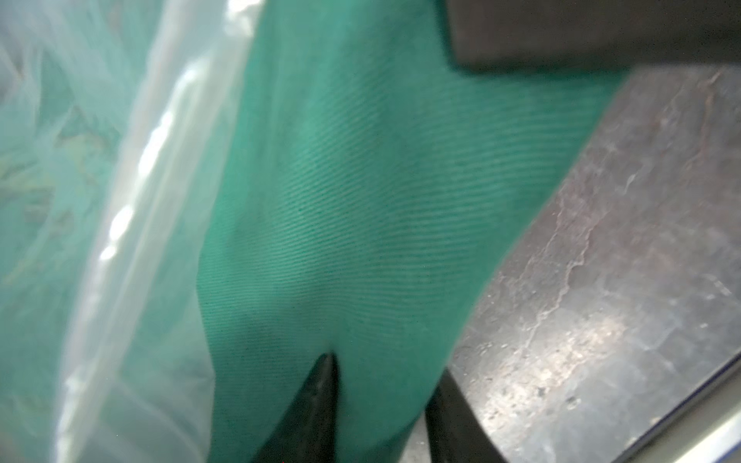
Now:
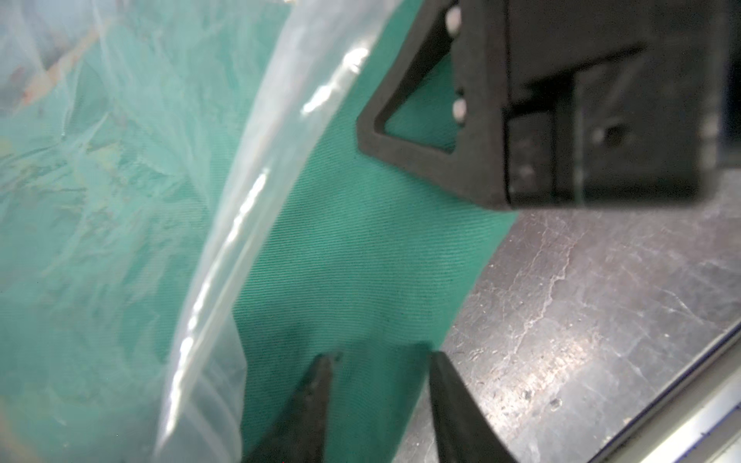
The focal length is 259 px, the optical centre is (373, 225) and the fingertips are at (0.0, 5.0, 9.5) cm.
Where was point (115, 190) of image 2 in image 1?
[82, 186]
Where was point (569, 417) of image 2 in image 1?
[588, 415]
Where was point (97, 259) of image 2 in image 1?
[62, 262]
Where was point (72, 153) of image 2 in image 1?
[42, 150]
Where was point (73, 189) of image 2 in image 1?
[41, 188]
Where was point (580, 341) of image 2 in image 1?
[601, 333]
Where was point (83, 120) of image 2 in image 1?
[52, 114]
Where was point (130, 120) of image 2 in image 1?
[92, 109]
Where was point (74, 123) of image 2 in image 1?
[44, 118]
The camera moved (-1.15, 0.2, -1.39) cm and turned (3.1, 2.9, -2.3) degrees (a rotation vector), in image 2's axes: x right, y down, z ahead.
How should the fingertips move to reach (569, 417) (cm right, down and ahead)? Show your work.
Match in image 1: (588, 415)
Lens distortion: small
With the camera's turn undone = (588, 415) rotated by (-3.1, -2.9, 2.3) degrees = (567, 438)
Parallax in y = 438 − 417 = 21 px
Pixels from centre = 438 − 225 = 213 px
Depth = (focal length × move down − pixels from centre × move ahead) / parallax = (259 × 0.2 − 213 × (-1.39)) / 21 = (51.8 − (-296.07)) / 21 = 347.87 / 21 = 16.6 cm
Right of the camera ≈ 12.6 cm
Down from the camera ≈ 11.6 cm
Offset = (right, down, depth) − fingertips = (12.6, 11.6, 16.6) − (0.0, 5.0, 9.5) = (12.6, 6.6, 7.1) cm
Between the fingers? no
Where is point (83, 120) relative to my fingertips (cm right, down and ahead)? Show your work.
Match in image 1: (52, 114)
Lens distortion: small
With the camera's turn undone = (52, 114) rotated by (-3.1, -2.9, 2.3) degrees = (30, 110)
Parallax in x = 30 − 83 = -53 px
Pixels from centre = 30 − 373 = -343 px
Depth = (focal length × move right − pixels from centre × move ahead) / parallax = (259 × (-1.15) − (-343) × (-1.39)) / (-53) = (-297.85 − 476.77) / (-53) = -774.62 / (-53) = 14.6 cm
Right of the camera ≈ -16.4 cm
Down from the camera ≈ -5.6 cm
Offset = (right, down, depth) − fingertips = (-16.4, -5.6, 14.6) − (0.0, 5.0, 9.5) = (-16.4, -10.6, 5.1) cm
Between the fingers? no
